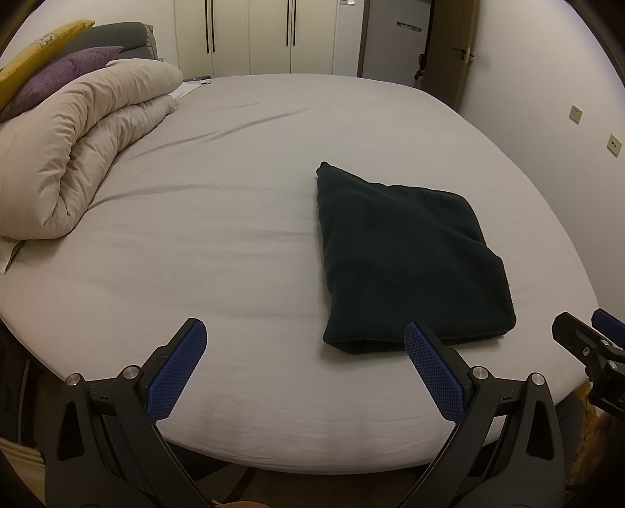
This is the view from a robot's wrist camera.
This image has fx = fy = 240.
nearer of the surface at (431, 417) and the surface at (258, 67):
surface at (431, 417)
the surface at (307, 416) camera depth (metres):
0.186
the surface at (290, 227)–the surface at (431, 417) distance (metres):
0.296
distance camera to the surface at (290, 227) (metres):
0.335
